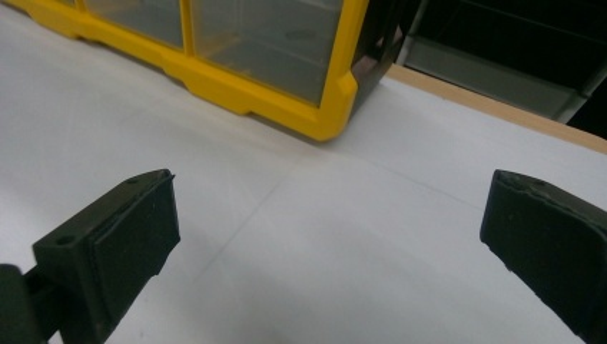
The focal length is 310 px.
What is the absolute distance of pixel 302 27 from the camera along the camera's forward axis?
0.613ft

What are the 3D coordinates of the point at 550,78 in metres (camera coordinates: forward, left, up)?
(1.287, -1.032, 0.390)

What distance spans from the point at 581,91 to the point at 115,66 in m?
1.63

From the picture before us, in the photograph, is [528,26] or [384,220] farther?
[528,26]

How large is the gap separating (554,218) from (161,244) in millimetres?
89

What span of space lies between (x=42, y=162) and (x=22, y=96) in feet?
0.25

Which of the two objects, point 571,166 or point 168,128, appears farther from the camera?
point 571,166

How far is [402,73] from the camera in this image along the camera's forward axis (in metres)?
0.39

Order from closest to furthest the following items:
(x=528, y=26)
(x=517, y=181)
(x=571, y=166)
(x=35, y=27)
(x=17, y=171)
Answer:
(x=517, y=181)
(x=17, y=171)
(x=571, y=166)
(x=35, y=27)
(x=528, y=26)

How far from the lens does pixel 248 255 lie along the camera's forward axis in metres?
0.15

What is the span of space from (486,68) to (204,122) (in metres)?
1.51

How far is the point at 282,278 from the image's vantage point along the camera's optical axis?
0.488 feet

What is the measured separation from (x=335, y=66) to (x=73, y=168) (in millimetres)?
163

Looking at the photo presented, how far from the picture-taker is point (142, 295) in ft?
0.44

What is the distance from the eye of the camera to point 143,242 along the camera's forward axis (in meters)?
0.06

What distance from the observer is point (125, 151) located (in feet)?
0.64

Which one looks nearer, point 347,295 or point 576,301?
point 576,301

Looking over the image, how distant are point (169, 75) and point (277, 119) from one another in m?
0.12

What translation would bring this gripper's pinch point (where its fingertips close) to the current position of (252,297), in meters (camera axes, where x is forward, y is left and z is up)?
(0.028, 0.031, -0.050)

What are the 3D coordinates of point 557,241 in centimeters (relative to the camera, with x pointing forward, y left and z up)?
(7.0, -5.8, -1.6)

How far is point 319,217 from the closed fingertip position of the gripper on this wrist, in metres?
0.07

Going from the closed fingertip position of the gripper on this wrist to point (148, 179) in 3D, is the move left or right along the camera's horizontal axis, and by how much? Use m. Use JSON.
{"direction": "left", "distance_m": 0.043}

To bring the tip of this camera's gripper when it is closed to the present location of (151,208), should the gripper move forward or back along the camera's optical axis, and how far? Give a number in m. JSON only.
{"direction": "back", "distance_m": 0.047}

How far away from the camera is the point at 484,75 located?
1.39 m

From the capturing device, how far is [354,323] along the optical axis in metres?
0.14

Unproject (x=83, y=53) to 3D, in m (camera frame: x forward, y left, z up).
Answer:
(0.273, 0.193, 0.104)

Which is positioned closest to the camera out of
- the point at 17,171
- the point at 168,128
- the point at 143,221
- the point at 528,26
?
the point at 143,221
